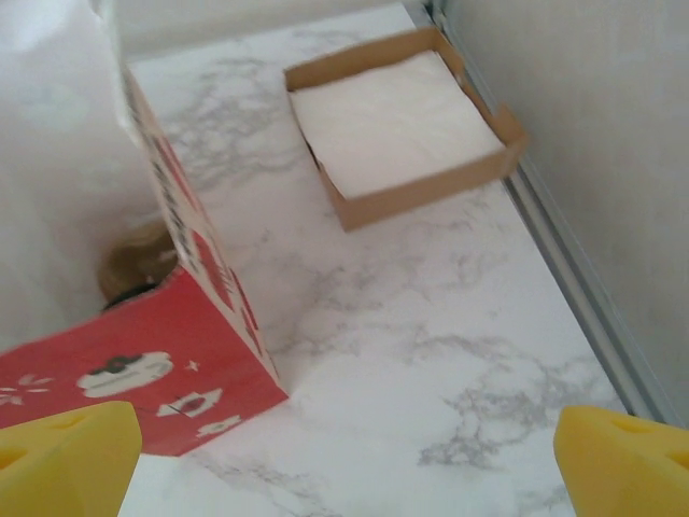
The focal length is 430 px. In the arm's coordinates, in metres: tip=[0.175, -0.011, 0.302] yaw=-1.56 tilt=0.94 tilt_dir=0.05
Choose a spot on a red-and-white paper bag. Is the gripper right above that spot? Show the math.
Red-and-white paper bag: pixel (140, 355)
Spot straight below the gripper: (367, 478)
Gap right in the image ≈ -0.098 m
Gap up in the image ≈ 0.040 m
Image right, in the arm's axes = (cos(yaw), sin(yaw)) = (cos(-1.56), sin(-1.56)) = (0.011, -1.000)
Image up, in the arm's axes = (-sin(yaw), cos(yaw)) = (1.000, 0.011)
Move = gap right × image right + gap up × image up = -0.098 × (0.011, -1.000) + 0.040 × (1.000, 0.011) = (0.039, 0.098) m
New position = tip + move = (0.175, -0.011) + (0.039, 0.098) = (0.214, 0.087) m
Distance to move = √(0.039² + 0.098²) = 0.105 m
Lined up (within 0.02 m)? 0.105 ≥ 0.02, so no
